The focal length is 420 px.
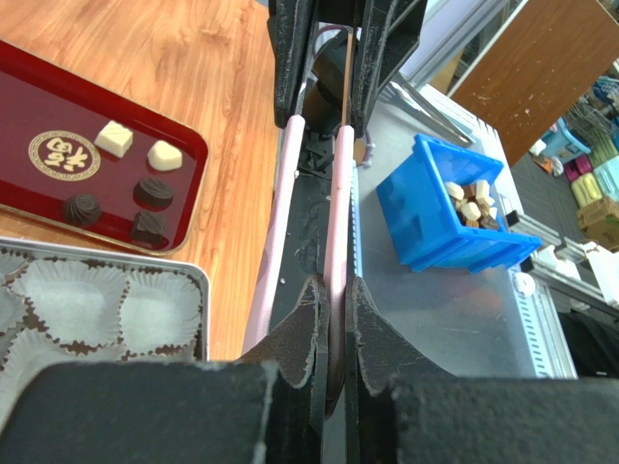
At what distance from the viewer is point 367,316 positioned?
10.4 cm

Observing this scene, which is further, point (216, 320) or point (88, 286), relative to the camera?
point (216, 320)

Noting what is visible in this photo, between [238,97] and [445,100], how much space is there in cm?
57.4

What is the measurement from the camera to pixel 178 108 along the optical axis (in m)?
0.504

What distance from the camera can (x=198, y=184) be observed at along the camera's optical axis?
0.441 meters

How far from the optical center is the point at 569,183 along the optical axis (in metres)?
3.840

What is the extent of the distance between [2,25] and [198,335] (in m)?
0.368

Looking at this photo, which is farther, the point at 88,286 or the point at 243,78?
the point at 243,78

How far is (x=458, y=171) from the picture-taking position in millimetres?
634

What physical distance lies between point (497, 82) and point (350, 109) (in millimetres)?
2601

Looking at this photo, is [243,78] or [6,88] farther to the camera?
[243,78]

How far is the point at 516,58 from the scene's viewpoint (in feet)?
7.396

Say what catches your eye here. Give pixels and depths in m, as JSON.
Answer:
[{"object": "round gold emblem", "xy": [64, 154], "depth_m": 0.397}, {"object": "tin", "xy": [203, 291], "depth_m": 0.361}]

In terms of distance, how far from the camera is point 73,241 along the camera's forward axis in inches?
14.38

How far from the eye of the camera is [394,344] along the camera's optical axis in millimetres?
86

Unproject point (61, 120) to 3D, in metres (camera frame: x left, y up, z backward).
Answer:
(0.234, 0.106, -0.413)

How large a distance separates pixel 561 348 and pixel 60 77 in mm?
817

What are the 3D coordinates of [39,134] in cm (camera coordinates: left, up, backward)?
(24.3, 8.8, -39.5)
